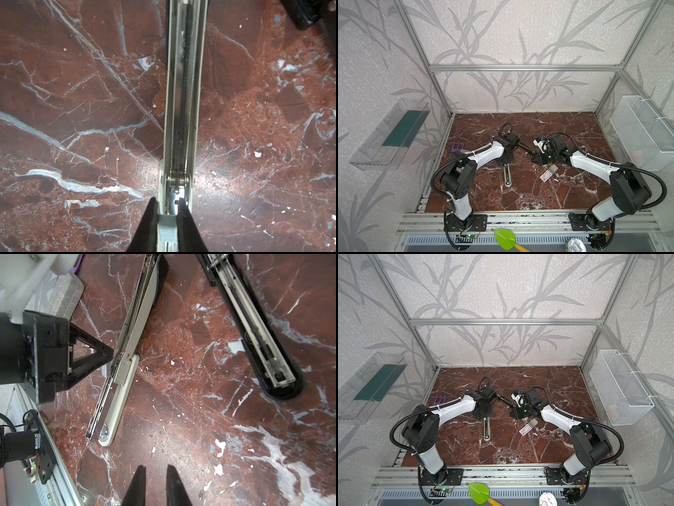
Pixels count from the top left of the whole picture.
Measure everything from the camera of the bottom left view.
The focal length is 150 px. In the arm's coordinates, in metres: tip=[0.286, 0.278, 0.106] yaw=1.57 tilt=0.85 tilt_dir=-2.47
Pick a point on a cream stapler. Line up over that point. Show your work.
Cream stapler: pixel (124, 370)
Spot straight below the gripper: (201, 444)
Gap right in the image ≈ -0.105 m
Gap up in the image ≈ 0.092 m
Image right, in the arm's axes = (cos(yaw), sin(yaw)) = (cos(1.57), sin(1.57)) = (0.001, 1.000)
Image up, in the arm's axes = (-sin(yaw), cos(yaw)) = (-1.000, 0.001)
Move = gap right · image right + gap up · image up = -0.105 · (0.001, 1.000) + 0.092 · (-1.000, 0.001) = (-0.092, -0.105) m
New position = tip + move = (0.286, 0.278) + (-0.092, -0.105) = (0.194, 0.173) m
Distance to move = √((-0.092)² + (-0.105)²) = 0.140 m
Lined up already (within 0.02 m)? 0.140 ≥ 0.02, so no
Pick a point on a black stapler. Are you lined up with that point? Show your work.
Black stapler: pixel (255, 326)
Spot straight below the gripper: (201, 444)
Gap right in the image ≈ 0.061 m
Gap up in the image ≈ 0.102 m
Image right, in the arm's axes = (cos(yaw), sin(yaw)) = (cos(1.57), sin(1.57)) = (0.001, 1.000)
Image up, in the arm's axes = (-sin(yaw), cos(yaw)) = (-1.000, 0.001)
Move = gap right · image right + gap up · image up = 0.061 · (0.001, 1.000) + 0.102 · (-1.000, 0.001) = (-0.102, 0.061) m
New position = tip + move = (0.286, 0.278) + (-0.102, 0.061) = (0.184, 0.339) m
Distance to move = √((-0.102)² + 0.061²) = 0.119 m
Lined up (within 0.02 m)? 0.119 ≥ 0.02, so no
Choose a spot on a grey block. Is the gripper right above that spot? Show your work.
Grey block: pixel (64, 293)
Spot straight below the gripper: (201, 444)
Gap right in the image ≈ -0.275 m
Gap up in the image ≈ 0.277 m
Image right, in the arm's axes = (cos(yaw), sin(yaw)) = (cos(1.57), sin(1.57)) = (0.001, 1.000)
Image up, in the arm's axes = (-sin(yaw), cos(yaw)) = (-1.000, 0.001)
Move = gap right · image right + gap up · image up = -0.275 · (0.001, 1.000) + 0.277 · (-1.000, 0.001) = (-0.277, -0.275) m
New position = tip + move = (0.286, 0.278) + (-0.277, -0.275) = (0.009, 0.003) m
Distance to move = √((-0.277)² + (-0.275)²) = 0.390 m
Lined up (within 0.02 m)? 0.390 ≥ 0.02, so no
